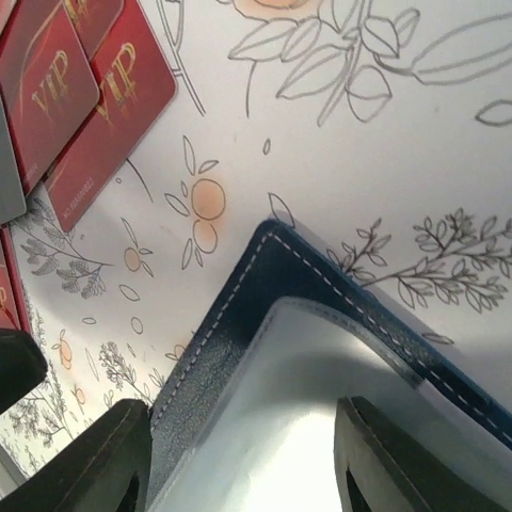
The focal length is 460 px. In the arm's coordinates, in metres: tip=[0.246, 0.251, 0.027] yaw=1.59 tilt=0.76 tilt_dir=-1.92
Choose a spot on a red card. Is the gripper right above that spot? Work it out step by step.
Red card: pixel (91, 24)
Spot straight below the gripper: (299, 392)
Error right in the picture ≈ -0.075 m
Error up in the picture ≈ 0.096 m
Picture right, in the arm's axes = (cos(yaw), sin(yaw)) = (cos(1.59), sin(1.59)) = (-0.019, 1.000)
Picture up, in the arm's axes = (-sin(yaw), cos(yaw)) = (-1.000, -0.019)
Move = error right * picture right + error up * picture up = -0.075 * (-0.019, 1.000) + 0.096 * (-1.000, -0.019) = (-0.095, -0.077) m
Goal = tip + move = (0.246, 0.251) + (-0.095, -0.077) = (0.151, 0.174) m
Distance to move = sqrt((-0.095)^2 + (-0.077)^2) = 0.122 m
Lined up (within 0.02 m)? 0.122 >= 0.02, so no
